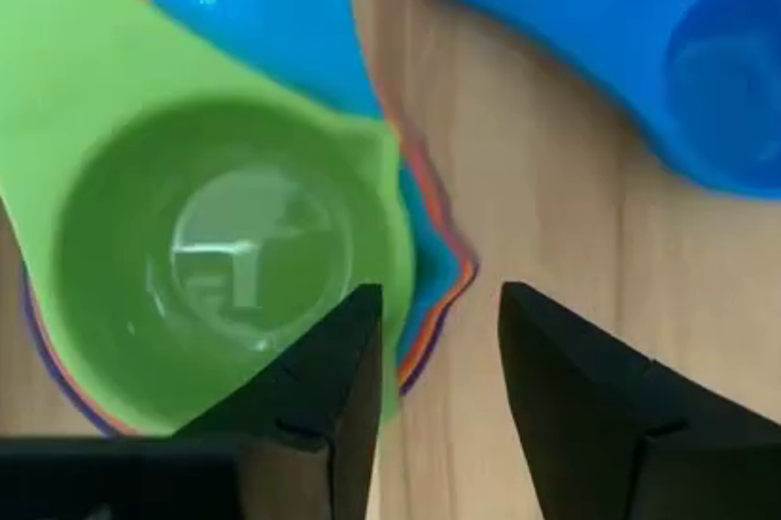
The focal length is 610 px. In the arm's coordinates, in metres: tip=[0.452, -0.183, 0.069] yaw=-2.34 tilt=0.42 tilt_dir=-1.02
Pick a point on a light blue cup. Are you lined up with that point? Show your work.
Light blue cup: at (730, 46)
Where the gripper would land: (436, 315)
Gap right in the image: about 0.097 m
Gap up in the image: about 0.071 m
Image right, in the arm's axes = (cos(yaw), sin(yaw)) = (cos(-2.34), sin(-2.34)) = (-0.696, -0.718)
Image up, in the arm's axes = (-sin(yaw), cos(yaw)) = (0.718, -0.696)
Move = gap right * image right + gap up * image up = 0.097 * (-0.696, -0.718) + 0.071 * (0.718, -0.696) = (-0.017, -0.119) m
Goal = tip + move = (0.452, -0.183) + (-0.017, -0.119) = (0.435, -0.302) m
Length of the move = sqrt((-0.017)^2 + (-0.119)^2) = 0.120 m
Lined up (within 0.02 m)? 0.120 >= 0.02, so no
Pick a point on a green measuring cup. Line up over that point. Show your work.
Green measuring cup: at (201, 195)
Where the gripper would land: (436, 315)
Gap right in the image: about -0.049 m
Gap up in the image: about 0.025 m
Image right, in the arm's axes = (cos(yaw), sin(yaw)) = (cos(-2.34), sin(-2.34)) = (-0.696, -0.718)
Image up, in the arm's axes = (-sin(yaw), cos(yaw)) = (0.718, -0.696)
Move = gap right * image right + gap up * image up = -0.049 * (-0.696, -0.718) + 0.025 * (0.718, -0.696) = (0.052, 0.018) m
Goal = tip + move = (0.452, -0.183) + (0.052, 0.018) = (0.504, -0.165) m
Length of the move = sqrt(0.052^2 + 0.018^2) = 0.055 m
Lined up already (within 0.02 m)? 0.055 >= 0.02, so no
